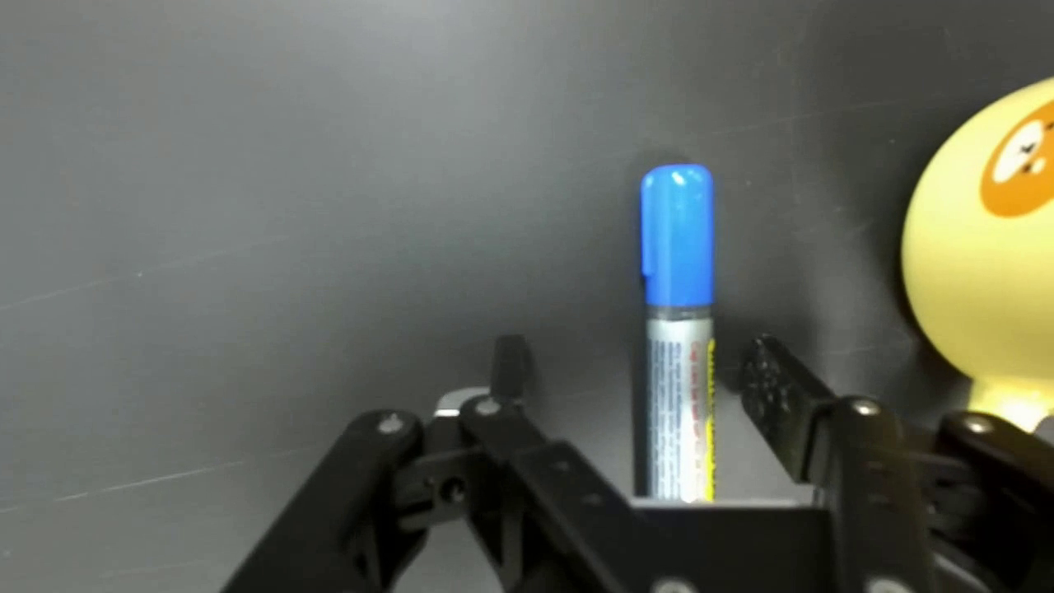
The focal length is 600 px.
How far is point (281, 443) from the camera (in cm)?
17.4
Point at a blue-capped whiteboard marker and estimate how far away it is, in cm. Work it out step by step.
Position in the image: (678, 184)
Opposite edges: (646, 333), (712, 332)
Span in pixels = √((712 - 646)² + (333 - 332)²) = 66 px
Physical span ≈ 1.7 cm
Distance = focal length × physical span / span in pixels = 600 × 1.7 / 66 = 15.5 cm
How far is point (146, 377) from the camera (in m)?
0.171
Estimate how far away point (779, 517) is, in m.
0.094
